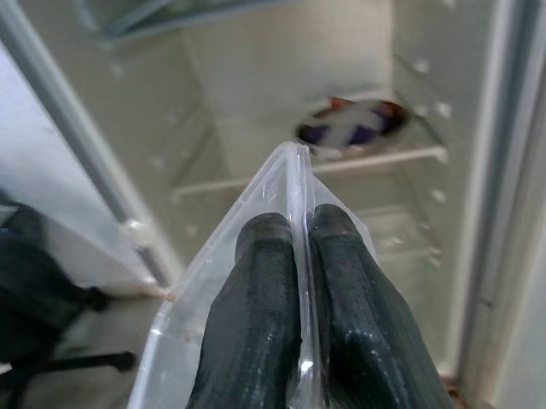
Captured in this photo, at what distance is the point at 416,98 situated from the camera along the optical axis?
1.709 ft

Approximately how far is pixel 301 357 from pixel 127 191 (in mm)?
399

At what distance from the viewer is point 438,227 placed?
510 mm

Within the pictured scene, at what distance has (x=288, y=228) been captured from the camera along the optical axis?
0.084 metres

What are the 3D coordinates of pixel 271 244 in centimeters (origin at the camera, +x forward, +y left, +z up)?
(7.3, 0.0, -0.9)

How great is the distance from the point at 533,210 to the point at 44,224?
116.3 cm

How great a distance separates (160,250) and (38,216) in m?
0.728

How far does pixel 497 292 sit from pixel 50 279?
3.078ft

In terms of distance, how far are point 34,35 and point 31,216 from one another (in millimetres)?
808

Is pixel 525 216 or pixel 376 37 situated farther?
pixel 376 37

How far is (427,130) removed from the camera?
1.540ft

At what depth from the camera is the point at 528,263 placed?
343 mm

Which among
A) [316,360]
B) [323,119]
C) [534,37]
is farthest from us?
[323,119]

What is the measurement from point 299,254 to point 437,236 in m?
0.503

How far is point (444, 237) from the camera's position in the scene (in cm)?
49.1

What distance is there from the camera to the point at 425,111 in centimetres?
48.7

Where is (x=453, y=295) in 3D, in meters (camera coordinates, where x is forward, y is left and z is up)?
(0.488, -0.258, -0.133)

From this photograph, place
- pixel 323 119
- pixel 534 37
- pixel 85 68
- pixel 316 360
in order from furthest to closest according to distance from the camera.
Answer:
1. pixel 323 119
2. pixel 85 68
3. pixel 534 37
4. pixel 316 360

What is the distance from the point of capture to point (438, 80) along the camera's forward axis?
430mm

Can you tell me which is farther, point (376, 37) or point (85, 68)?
point (376, 37)

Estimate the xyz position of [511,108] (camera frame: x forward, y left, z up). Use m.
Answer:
(0.305, -0.213, 0.082)

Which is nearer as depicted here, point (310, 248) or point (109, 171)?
point (310, 248)

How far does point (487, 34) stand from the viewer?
0.305 m
